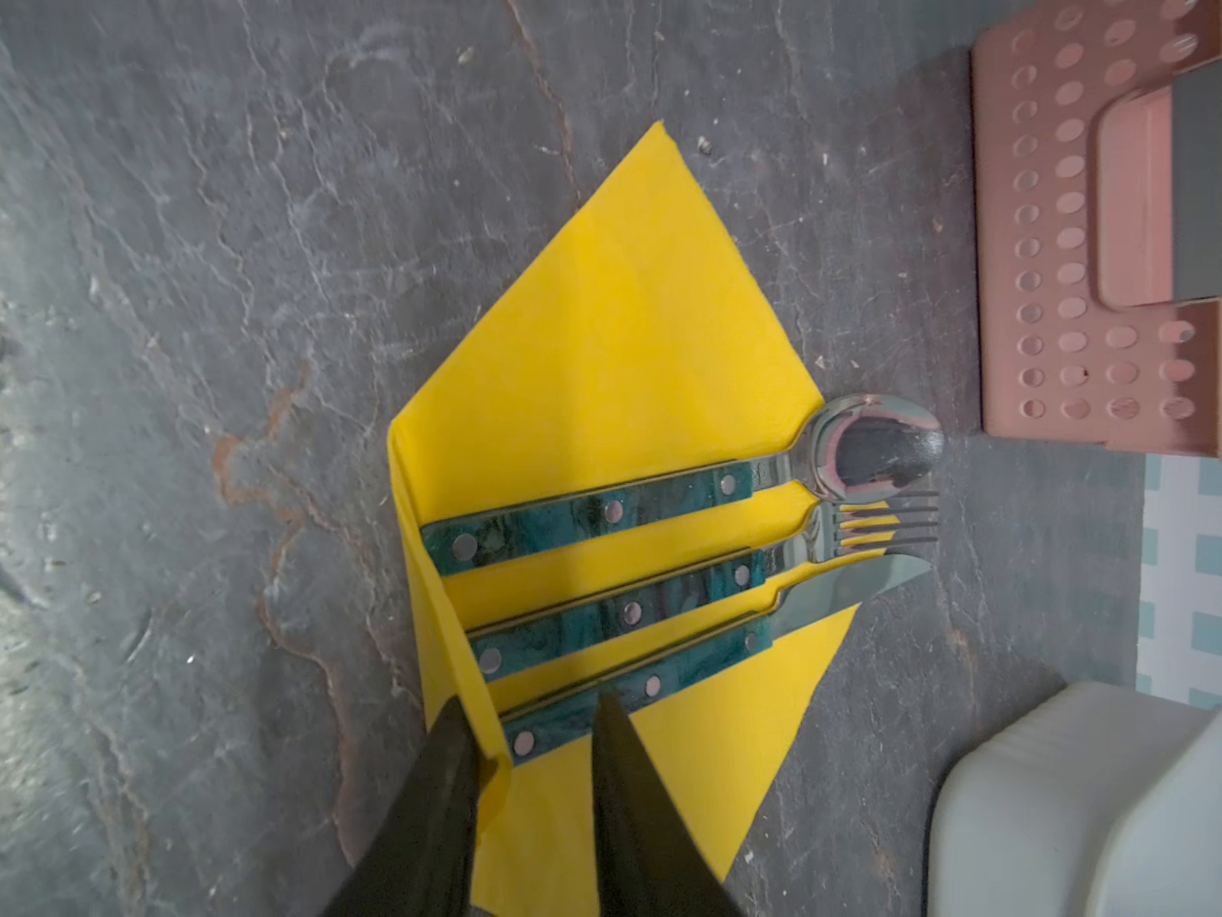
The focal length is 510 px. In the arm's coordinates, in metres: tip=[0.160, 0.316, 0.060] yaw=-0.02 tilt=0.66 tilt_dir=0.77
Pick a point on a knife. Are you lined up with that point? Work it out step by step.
Knife: at (544, 724)
Where the gripper would land, going straight down: (454, 653)
Gap right in the image ≈ 0.027 m
Gap up in the image ≈ -0.024 m
Image right, in the arm's axes = (cos(yaw), sin(yaw)) = (cos(-0.02), sin(-0.02)) = (1.000, -0.020)
Image up, in the arm's axes = (-sin(yaw), cos(yaw)) = (0.020, 1.000)
Move = gap right × image right + gap up × image up = 0.027 × (1.000, -0.020) + (-0.024) × (0.020, 1.000) = (0.027, -0.025) m
Goal = tip + move = (0.160, 0.316) + (0.027, -0.025) = (0.187, 0.291) m
Distance to move = √(0.027² + (-0.025)²) = 0.037 m
Lined up (within 0.02 m)? 0.037 ≥ 0.02, so no
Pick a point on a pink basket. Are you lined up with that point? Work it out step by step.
Pink basket: at (1130, 371)
Where the gripper would land, going straight down: (454, 653)
Gap right in the image ≈ 0.292 m
Gap up in the image ≈ 0.076 m
Image right, in the arm's axes = (cos(yaw), sin(yaw)) = (cos(-0.02), sin(-0.02)) = (1.000, -0.020)
Image up, in the arm's axes = (-sin(yaw), cos(yaw)) = (0.020, 1.000)
Move = gap right × image right + gap up × image up = 0.292 × (1.000, -0.020) + 0.076 × (0.020, 1.000) = (0.294, 0.070) m
Goal = tip + move = (0.160, 0.316) + (0.294, 0.070) = (0.454, 0.386) m
Distance to move = √(0.294² + 0.070²) = 0.302 m
Lined up (within 0.02 m)? 0.302 ≥ 0.02, so no
